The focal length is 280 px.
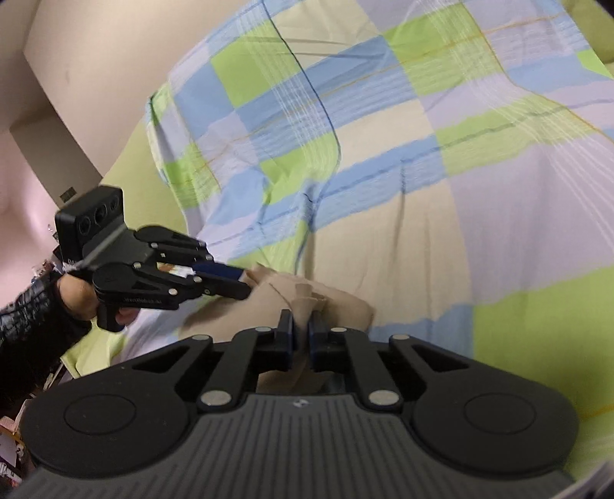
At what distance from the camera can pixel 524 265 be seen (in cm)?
11.7

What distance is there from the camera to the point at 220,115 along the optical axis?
22.76 inches

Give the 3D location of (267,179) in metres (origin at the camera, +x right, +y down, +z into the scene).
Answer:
(-0.065, -0.135, 0.568)

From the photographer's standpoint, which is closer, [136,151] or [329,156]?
[329,156]

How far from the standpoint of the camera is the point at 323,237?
0.940ft

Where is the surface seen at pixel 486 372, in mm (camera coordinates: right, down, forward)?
(48, 33, 57)

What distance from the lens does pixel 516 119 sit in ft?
0.721

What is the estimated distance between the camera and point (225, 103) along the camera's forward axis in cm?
55.9

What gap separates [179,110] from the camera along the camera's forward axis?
2.032 feet

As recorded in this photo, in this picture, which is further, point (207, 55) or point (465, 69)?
point (207, 55)

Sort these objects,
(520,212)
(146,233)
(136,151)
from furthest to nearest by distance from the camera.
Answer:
(136,151), (146,233), (520,212)

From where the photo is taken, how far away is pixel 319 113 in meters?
0.505

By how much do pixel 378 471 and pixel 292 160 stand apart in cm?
55.5

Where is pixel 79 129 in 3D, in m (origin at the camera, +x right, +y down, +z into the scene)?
(-1.284, -0.680, 1.194)

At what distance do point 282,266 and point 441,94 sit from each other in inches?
15.31

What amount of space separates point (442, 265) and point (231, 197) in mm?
534

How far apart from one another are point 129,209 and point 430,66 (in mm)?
1049

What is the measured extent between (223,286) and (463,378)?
0.205 m

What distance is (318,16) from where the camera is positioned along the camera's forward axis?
0.410 metres

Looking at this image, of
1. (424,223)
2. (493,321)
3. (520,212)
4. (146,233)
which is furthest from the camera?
(146,233)

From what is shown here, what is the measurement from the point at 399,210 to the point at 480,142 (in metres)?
0.120

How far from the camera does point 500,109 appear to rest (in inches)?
10.16

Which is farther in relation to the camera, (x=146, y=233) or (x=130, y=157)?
(x=130, y=157)
